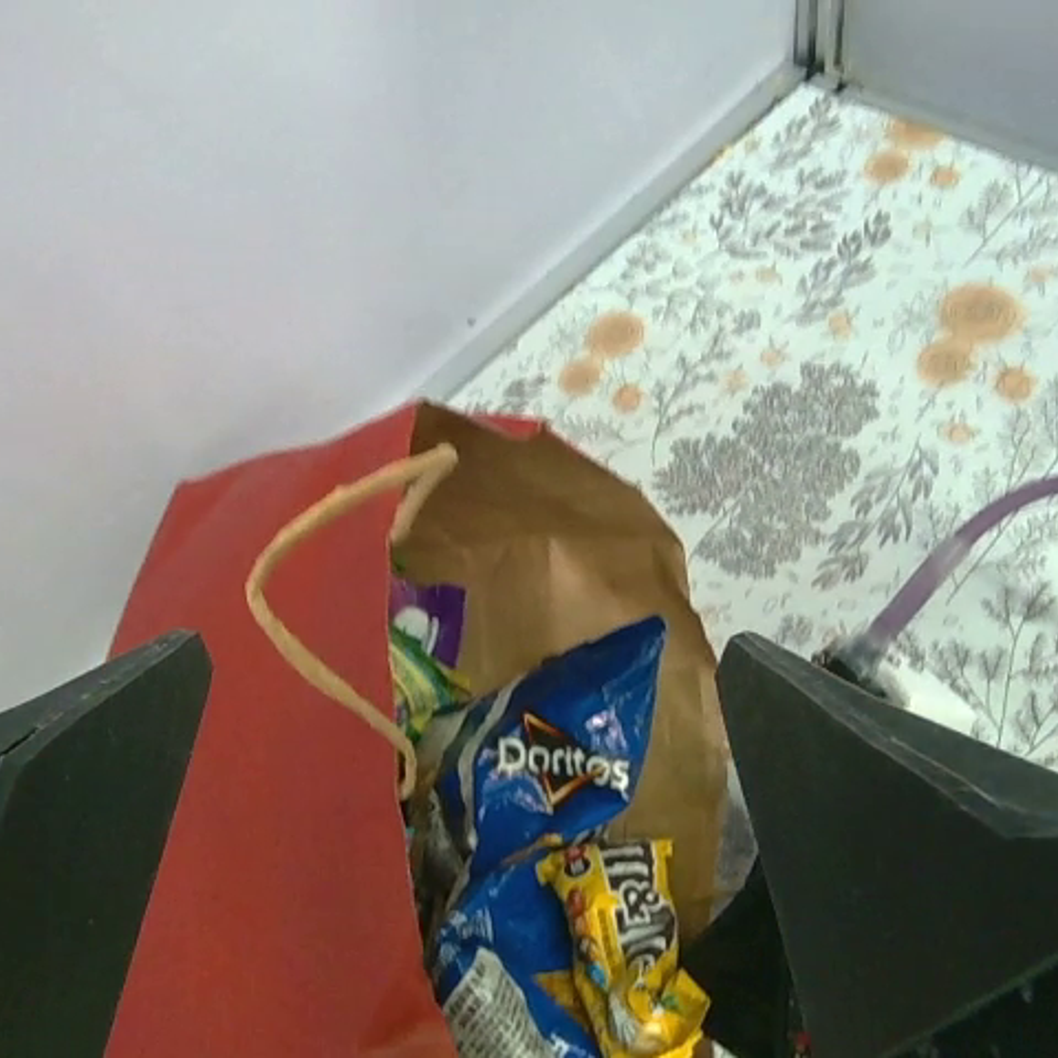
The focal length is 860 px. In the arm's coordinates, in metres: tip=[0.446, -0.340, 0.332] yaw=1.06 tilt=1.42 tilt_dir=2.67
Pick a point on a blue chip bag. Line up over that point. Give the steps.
Blue chip bag: at (543, 765)
Where the gripper would land: (624, 885)
Offset right in the picture: about -0.028 m
Offset up in the picture: about 0.045 m
Picture right, in the arm's axes = (cos(yaw), sin(yaw)) = (cos(1.06), sin(1.06)) = (0.489, 0.872)
Picture up, in the arm's axes = (-sin(yaw), cos(yaw)) = (-0.872, 0.489)
Move = offset right * picture right + offset up * picture up = -0.028 * (0.489, 0.872) + 0.045 * (-0.872, 0.489) = (-0.053, -0.002) m
New position = tip + move = (0.446, -0.340) + (-0.053, -0.002) = (0.393, -0.342) m
Distance to move = sqrt((-0.053)^2 + (-0.002)^2) = 0.053 m
Lined up already (within 0.02 m)? 0.053 >= 0.02, so no
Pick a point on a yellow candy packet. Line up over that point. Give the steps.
Yellow candy packet: at (644, 1008)
Where the gripper would land: (624, 885)
Offset right in the picture: about 0.006 m
Offset up in the picture: about -0.047 m
Picture right, in the arm's axes = (cos(yaw), sin(yaw)) = (cos(1.06), sin(1.06)) = (0.489, 0.872)
Picture up, in the arm's axes = (-sin(yaw), cos(yaw)) = (-0.872, 0.489)
Move = offset right * picture right + offset up * picture up = 0.006 * (0.489, 0.872) + (-0.047) * (-0.872, 0.489) = (0.044, -0.018) m
New position = tip + move = (0.446, -0.340) + (0.044, -0.018) = (0.490, -0.358) m
Distance to move = sqrt(0.044^2 + (-0.018)^2) = 0.048 m
Lined up already (within 0.02 m)? 0.048 >= 0.02, so no
